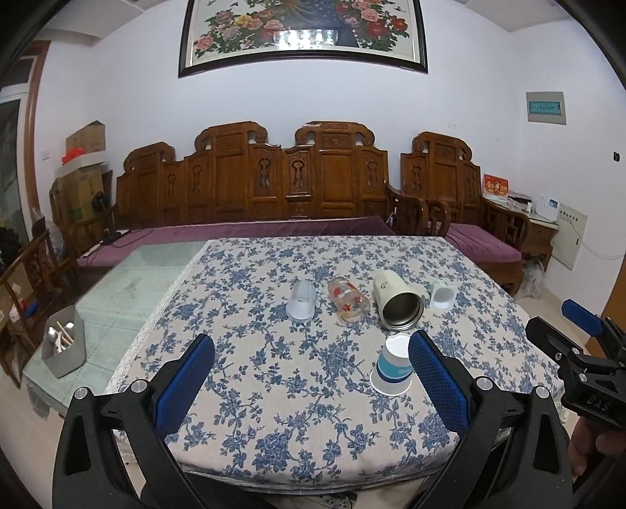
the spot at pixel 224,356 camera range: 0.40 meters
d(the spot at pixel 290,228, the spot at pixel 494,263): 1.19 meters
the spot at pixel 443,114 range from camera: 1.32 meters
depth to the spot at pixel 225,169: 1.45 meters
the spot at pixel 290,228 z distance from camera: 1.36 meters
depth at the spot at pixel 304,229: 1.33 meters
the spot at pixel 494,263 range from camera: 1.04 meters
